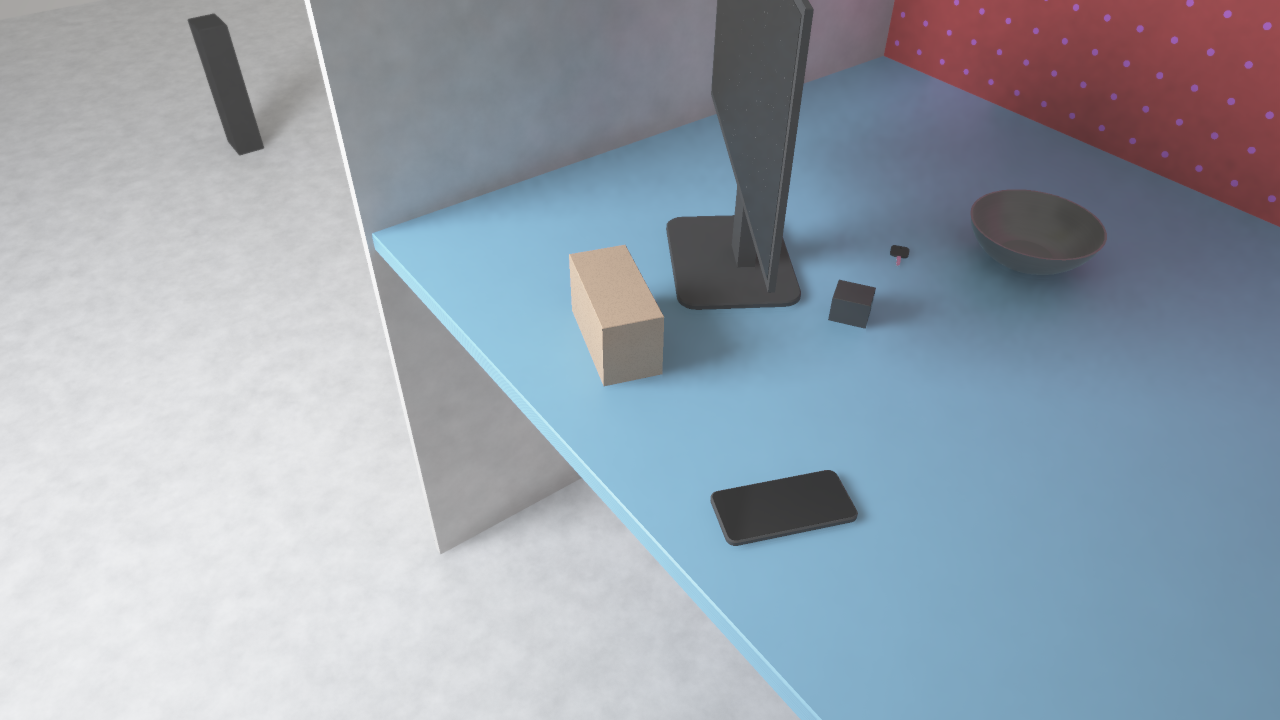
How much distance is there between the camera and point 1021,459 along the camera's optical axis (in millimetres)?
986

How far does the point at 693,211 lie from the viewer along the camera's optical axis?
1.37m

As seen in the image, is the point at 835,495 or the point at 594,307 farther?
the point at 594,307

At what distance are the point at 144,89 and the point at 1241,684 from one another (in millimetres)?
3916

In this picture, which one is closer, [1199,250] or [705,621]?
[1199,250]

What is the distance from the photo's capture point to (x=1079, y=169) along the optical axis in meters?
1.48

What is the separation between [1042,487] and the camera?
0.95 m

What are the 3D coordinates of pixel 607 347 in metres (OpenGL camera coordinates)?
(-0.038, 0.015, -1.029)

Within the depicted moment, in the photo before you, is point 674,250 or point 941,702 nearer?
point 941,702

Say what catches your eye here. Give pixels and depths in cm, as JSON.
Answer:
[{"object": "monitor", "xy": [758, 157], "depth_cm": 100.8}, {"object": "phone", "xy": [782, 507], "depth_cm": 92.1}]

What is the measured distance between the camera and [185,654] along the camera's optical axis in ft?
5.44

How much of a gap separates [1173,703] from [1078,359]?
1.523 feet

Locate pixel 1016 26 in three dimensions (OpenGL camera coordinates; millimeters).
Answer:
(669, 593, -1564)

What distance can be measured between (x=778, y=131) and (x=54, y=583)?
67.94 inches

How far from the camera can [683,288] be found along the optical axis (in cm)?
120.2

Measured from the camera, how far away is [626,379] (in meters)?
1.07

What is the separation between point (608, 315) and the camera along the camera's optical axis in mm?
1025

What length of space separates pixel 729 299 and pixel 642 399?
0.22 metres
